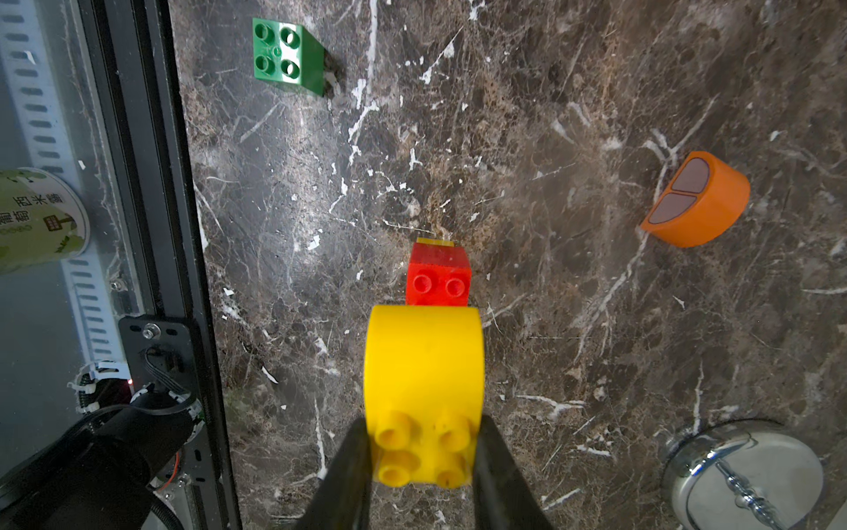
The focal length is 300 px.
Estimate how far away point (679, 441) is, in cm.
31.6
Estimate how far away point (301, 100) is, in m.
0.23
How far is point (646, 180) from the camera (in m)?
0.24
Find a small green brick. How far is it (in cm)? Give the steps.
Position in the image: (286, 48)
Edge pixels: (254, 51), (323, 62)
Span in the image = √((323 - 254)² + (62 - 51)²) = 70 px
Actual span ≈ 4.4 cm
Distance from the camera = focal length · actual span / span in the image = 300 · 4.4 / 70 = 18.9 cm
